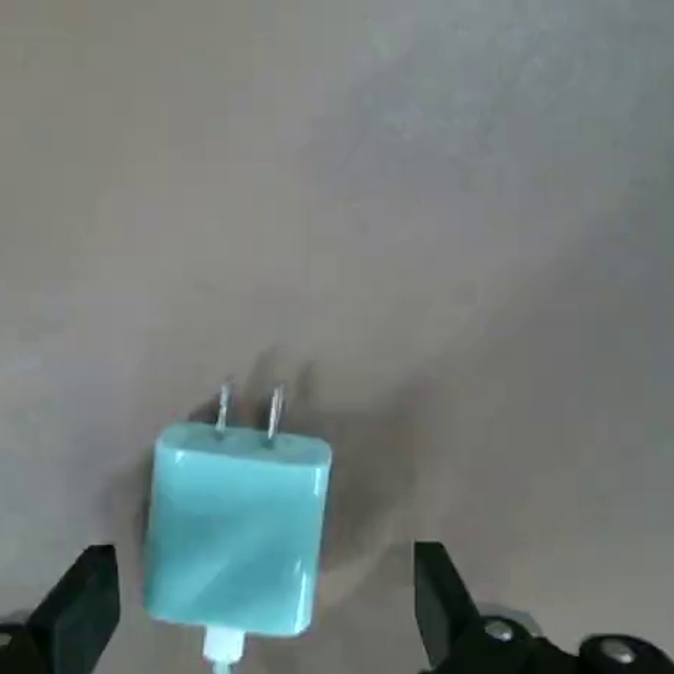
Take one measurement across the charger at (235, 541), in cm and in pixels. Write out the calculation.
Physical size: about 4.0 cm
Endpoints: (148, 532), (319, 550)
Size in pixels = sqrt((319 - 148)^2 + (550 - 532)^2) = 172 px
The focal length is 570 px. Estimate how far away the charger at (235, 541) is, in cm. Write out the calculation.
Depth = focal length * physical size / size in pixels = 570 * 4.0 / 172 = 13.3 cm
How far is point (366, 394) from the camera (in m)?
0.15
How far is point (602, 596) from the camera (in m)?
0.16
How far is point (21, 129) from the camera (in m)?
0.15
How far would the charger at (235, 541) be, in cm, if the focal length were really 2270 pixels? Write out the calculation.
Depth = focal length * physical size / size in pixels = 2270 * 4.0 / 172 = 52.8 cm
